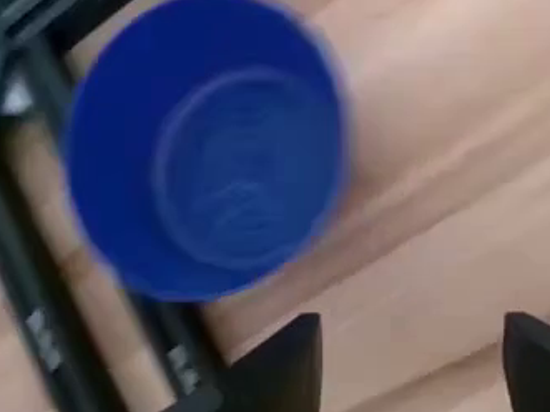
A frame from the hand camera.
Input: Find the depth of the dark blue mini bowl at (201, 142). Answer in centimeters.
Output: Approximately 25.8 centimeters.
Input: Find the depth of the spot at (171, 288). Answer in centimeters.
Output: Approximately 21.0 centimeters.
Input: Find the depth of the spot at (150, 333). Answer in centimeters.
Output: Approximately 24.0 centimeters.
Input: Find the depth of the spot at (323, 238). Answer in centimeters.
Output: Approximately 22.8 centimeters.
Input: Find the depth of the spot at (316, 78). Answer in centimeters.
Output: Approximately 22.5 centimeters.
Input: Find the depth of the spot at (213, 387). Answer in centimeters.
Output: Approximately 7.4 centimeters.
